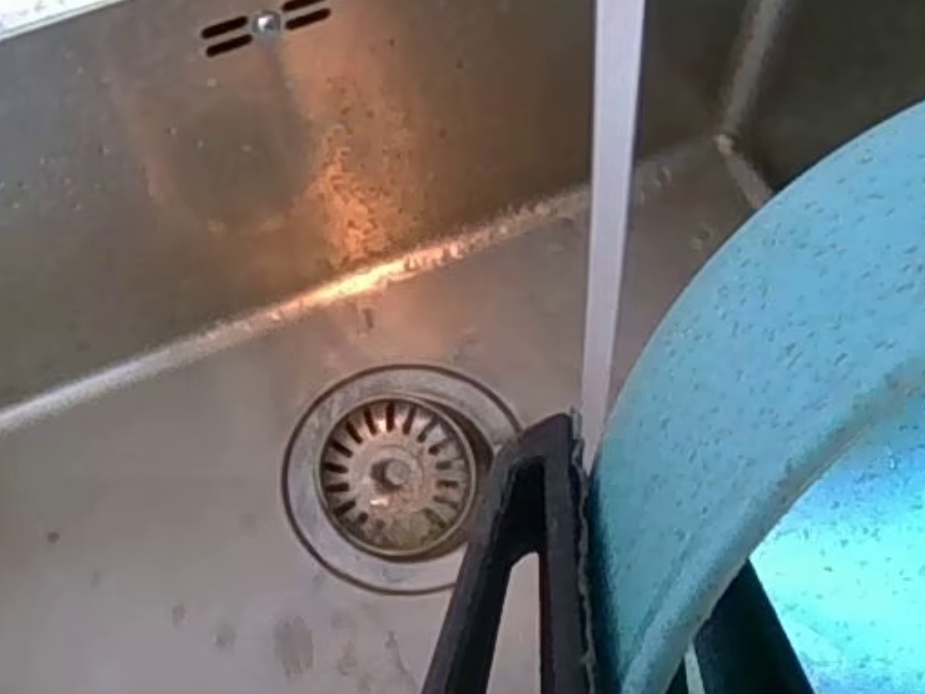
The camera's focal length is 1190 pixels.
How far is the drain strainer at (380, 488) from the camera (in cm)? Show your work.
Physical size ≈ 11.5 cm
Edges: (344, 576), (430, 369)
Size in the image = √((430 − 344)² + (576 − 369)²) = 224 px
Distance = focal length × physical size ÷ size in the image = 1190 × 11.5 ÷ 224 = 61.1 cm
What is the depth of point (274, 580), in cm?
56.3
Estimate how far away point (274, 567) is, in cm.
56.5
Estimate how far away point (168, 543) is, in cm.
57.0
